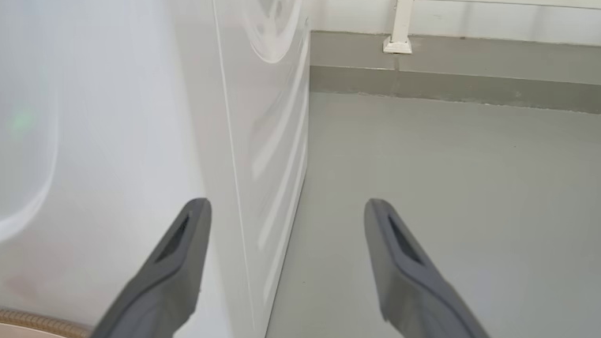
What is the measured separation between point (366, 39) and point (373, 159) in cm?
50.1

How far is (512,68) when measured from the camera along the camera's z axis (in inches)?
40.08

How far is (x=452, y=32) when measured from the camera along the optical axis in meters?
1.188

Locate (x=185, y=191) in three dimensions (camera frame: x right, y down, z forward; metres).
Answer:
(-0.069, 0.014, 0.225)

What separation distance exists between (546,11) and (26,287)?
1332mm

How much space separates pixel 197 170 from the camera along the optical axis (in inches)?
8.54

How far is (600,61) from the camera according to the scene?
1050 mm

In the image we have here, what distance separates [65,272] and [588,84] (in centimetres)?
112.7

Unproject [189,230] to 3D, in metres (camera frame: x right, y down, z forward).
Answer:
(-0.026, 0.015, 0.089)

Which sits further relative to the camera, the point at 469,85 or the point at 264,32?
the point at 469,85

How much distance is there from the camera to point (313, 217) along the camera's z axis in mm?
680

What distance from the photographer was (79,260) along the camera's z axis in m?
0.291

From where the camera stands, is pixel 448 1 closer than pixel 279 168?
No

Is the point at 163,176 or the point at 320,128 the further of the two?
the point at 320,128

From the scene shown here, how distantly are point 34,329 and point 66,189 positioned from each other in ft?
0.708

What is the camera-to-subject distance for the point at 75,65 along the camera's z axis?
0.604 feet

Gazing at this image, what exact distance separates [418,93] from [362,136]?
0.249m

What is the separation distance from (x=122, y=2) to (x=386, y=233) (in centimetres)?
14.7

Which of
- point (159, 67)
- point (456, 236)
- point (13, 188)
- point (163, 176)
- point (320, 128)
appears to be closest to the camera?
point (159, 67)

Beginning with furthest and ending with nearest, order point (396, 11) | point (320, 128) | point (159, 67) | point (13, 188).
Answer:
point (396, 11) > point (320, 128) > point (13, 188) > point (159, 67)

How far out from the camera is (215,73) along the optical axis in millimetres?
222

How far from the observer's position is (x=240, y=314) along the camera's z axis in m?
0.344

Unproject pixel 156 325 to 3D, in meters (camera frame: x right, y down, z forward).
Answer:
(-0.026, 0.029, 0.067)
